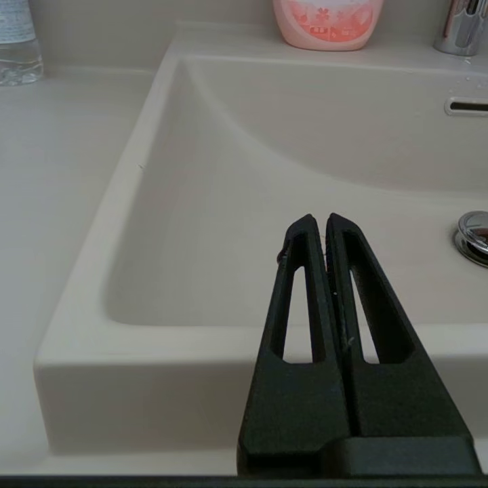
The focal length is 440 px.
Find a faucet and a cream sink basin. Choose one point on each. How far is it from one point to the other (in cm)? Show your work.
Faucet: at (458, 39), depth ≈ 45.2 cm
Cream sink basin: at (286, 133), depth ≈ 42.3 cm
Difference in the image plane ≈ 20.9 cm
Depth difference = 45.2 - 42.3 = 2.9 cm
Total distance = sqrt(difference in the image plane^2 + depth difference^2) = sqrt(20.9^2 + 2.9^2) = 21.1 cm
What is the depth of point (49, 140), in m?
0.360
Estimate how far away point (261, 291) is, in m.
0.292
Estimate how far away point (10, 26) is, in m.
0.411
